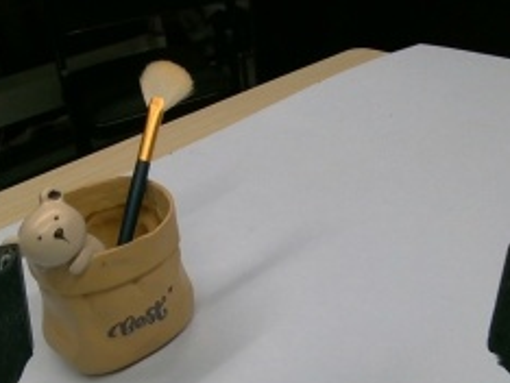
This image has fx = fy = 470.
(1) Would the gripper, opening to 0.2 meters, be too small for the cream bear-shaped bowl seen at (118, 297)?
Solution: No
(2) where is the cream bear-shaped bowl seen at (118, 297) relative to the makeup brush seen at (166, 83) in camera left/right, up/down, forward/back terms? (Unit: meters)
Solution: Left by 0.017 meters; down by 0.115 meters; back by 0.040 meters
